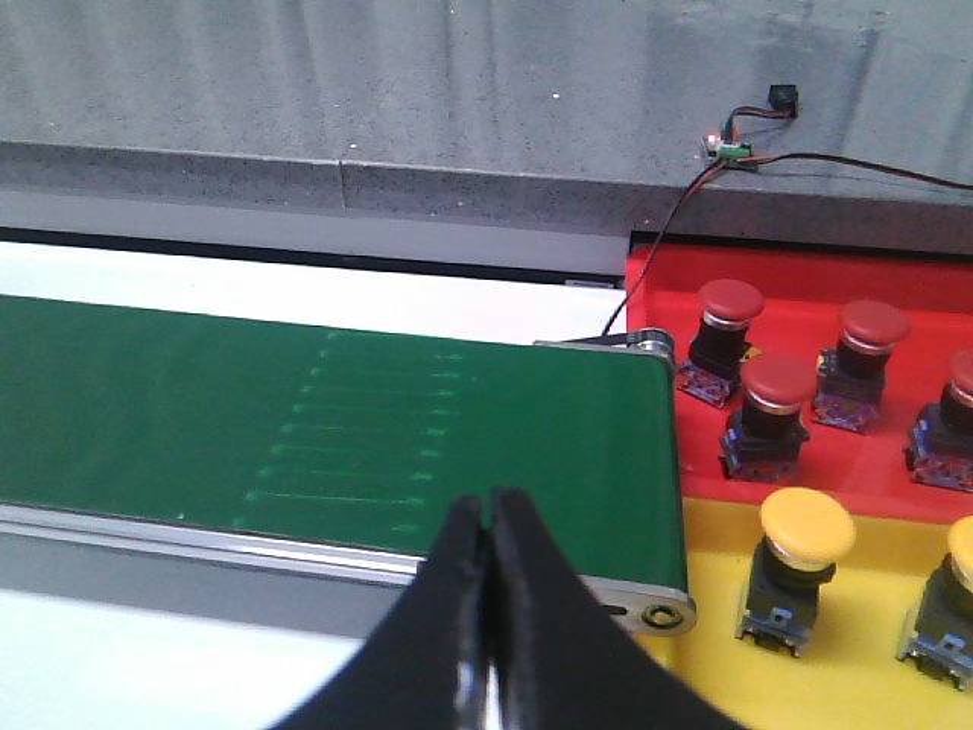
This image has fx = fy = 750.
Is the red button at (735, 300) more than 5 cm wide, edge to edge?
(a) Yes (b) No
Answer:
(b)
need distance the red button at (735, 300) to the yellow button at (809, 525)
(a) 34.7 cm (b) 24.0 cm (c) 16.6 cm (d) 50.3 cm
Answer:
(c)
